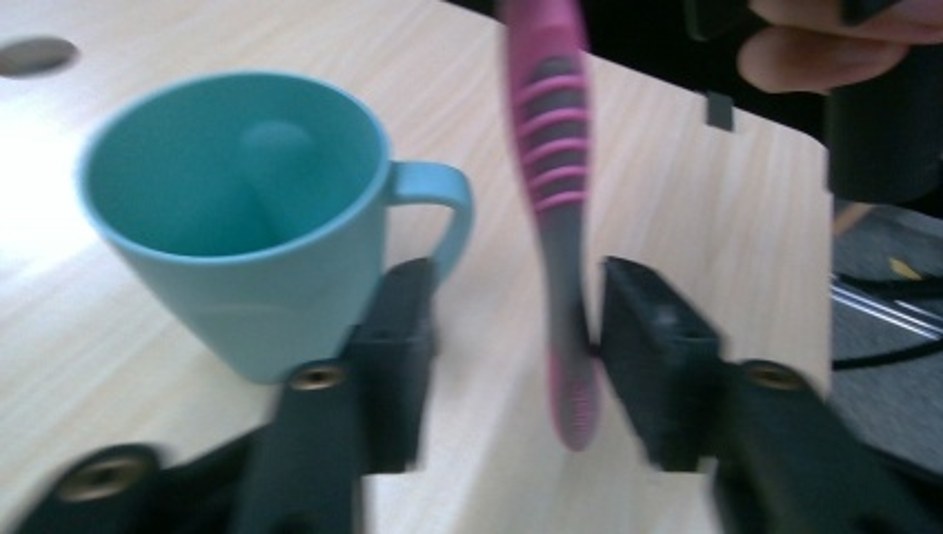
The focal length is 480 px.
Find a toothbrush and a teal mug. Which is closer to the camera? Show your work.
Toothbrush: pixel (548, 92), depth: about 8.9 cm
Teal mug: pixel (243, 181), depth: about 19.8 cm
Depths: 8.9 < 19.8
Answer: toothbrush
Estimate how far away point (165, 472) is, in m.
0.061
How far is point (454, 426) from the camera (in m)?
0.206
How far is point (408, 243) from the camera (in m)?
0.263
